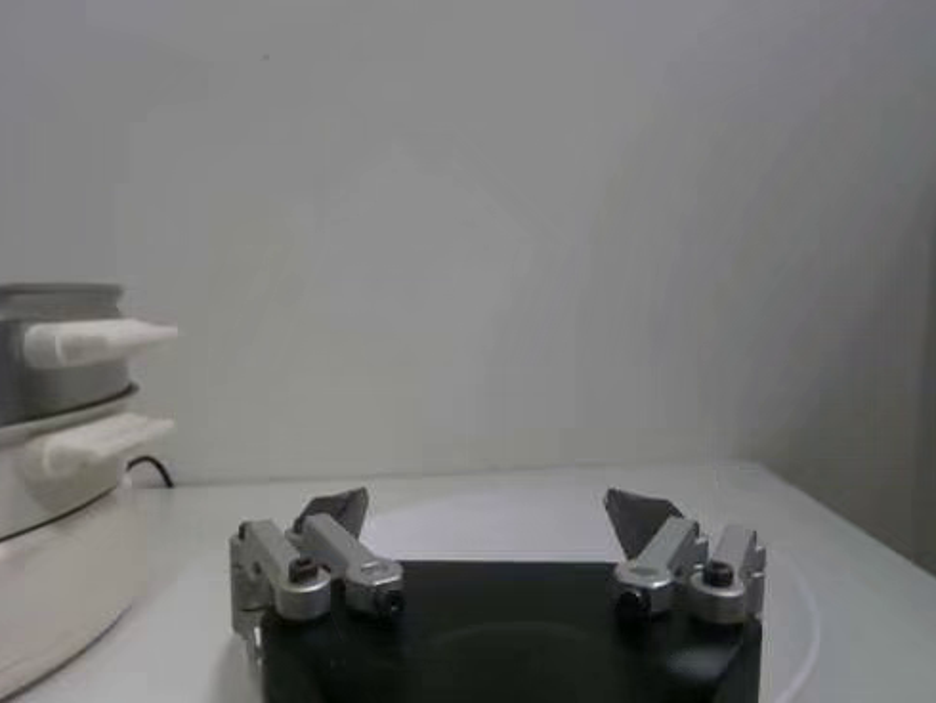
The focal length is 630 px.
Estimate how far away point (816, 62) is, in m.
0.660
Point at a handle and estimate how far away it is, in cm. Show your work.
Location: (63, 344)
Endpoints: (23, 347), (170, 338)
Size in the image = √((170 - 23)² + (347 - 338)²) = 147 px
Actual size ≈ 8.2 cm
Depth = focal length × actual size / size in the image = 630 × 8.2 / 147 = 35.1 cm
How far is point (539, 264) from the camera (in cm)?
68.5
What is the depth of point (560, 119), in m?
0.667
